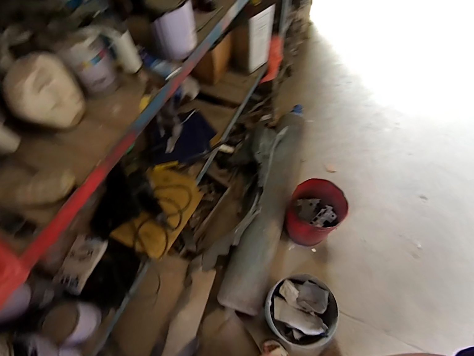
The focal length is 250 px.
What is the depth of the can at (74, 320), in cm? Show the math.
Opposite edges: (42, 323), (100, 323)
Actual span ~ 16.6 cm
Apparent span = 100 - 42 = 58 px
Depth = focal length * actual span / apparent span = 250 * 16.6 / 58 = 71.6 cm
